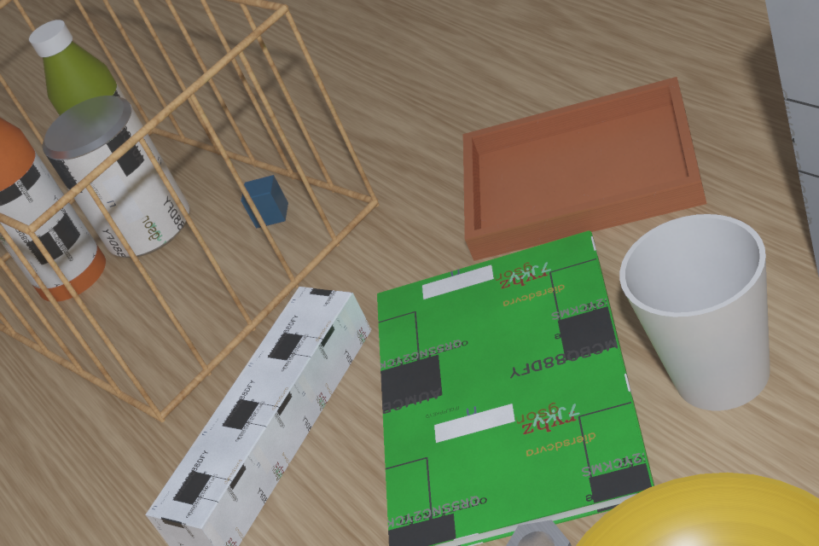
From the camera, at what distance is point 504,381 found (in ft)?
2.637

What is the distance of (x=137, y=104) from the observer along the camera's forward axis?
116.0cm

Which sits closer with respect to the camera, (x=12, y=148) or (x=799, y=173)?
(x=799, y=173)

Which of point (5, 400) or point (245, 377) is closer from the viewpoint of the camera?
point (245, 377)

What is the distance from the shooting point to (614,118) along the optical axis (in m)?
0.964

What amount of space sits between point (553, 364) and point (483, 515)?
0.112 metres

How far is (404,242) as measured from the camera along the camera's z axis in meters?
0.949

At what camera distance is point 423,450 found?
78.6cm

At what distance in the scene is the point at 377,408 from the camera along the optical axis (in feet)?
2.748

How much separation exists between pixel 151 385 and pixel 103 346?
0.072m

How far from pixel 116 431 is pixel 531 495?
12.51 inches

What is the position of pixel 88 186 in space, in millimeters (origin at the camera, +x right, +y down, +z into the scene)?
(-195, -52, 806)

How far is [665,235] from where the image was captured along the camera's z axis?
0.738 metres

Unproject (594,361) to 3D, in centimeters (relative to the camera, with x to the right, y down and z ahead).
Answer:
(11.0, 5.2, 79.1)

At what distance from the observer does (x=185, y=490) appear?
0.788 metres

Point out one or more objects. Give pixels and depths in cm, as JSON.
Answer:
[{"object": "cup", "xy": [698, 278], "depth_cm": 75.5}, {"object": "box", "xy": [261, 421], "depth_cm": 80.9}]

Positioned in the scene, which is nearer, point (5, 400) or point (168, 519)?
point (168, 519)

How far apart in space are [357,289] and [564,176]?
0.166 m
